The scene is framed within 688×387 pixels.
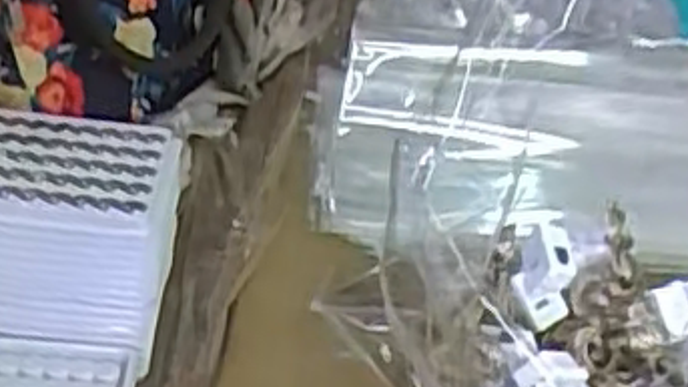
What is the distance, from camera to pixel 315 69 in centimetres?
74.4

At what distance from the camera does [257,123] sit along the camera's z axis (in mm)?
714

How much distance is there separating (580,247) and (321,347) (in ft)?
0.409

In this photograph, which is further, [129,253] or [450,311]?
[129,253]

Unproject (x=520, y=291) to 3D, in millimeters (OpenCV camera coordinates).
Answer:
(74, 42, 481)

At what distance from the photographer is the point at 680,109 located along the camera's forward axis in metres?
0.721

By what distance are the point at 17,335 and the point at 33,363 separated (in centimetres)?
2.0

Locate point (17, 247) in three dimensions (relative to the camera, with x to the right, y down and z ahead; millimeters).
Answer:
(-150, 25, 519)

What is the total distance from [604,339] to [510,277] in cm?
4.9

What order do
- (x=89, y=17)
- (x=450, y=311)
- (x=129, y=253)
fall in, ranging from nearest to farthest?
(x=450, y=311), (x=129, y=253), (x=89, y=17)

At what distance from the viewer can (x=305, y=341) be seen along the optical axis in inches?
20.51

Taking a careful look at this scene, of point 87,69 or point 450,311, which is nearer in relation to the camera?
point 450,311

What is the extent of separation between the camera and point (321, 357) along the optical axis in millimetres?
514

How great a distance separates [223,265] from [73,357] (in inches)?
3.75

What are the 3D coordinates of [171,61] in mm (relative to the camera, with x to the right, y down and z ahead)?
(-103, -78, 686)

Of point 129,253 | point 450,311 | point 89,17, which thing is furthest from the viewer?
point 89,17

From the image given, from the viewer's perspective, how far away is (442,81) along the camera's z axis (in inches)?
27.88

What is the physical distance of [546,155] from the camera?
27.58 inches

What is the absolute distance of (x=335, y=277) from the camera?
1.804 feet

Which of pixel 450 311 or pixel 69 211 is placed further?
pixel 69 211

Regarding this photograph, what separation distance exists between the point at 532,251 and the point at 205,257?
199mm

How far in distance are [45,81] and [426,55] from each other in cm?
22.1

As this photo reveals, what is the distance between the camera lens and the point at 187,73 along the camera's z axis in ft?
2.299
